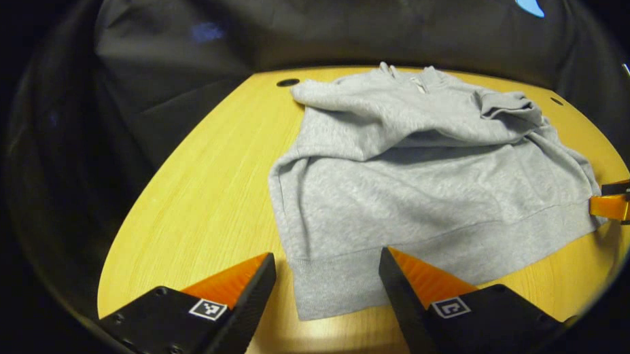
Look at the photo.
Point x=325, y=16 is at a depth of 15.3 in.
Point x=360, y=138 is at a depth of 8.9 in.
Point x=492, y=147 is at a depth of 7.7 in.
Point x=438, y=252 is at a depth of 5.1 in.
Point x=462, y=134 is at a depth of 6.9 in.
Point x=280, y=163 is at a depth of 8.6 in.
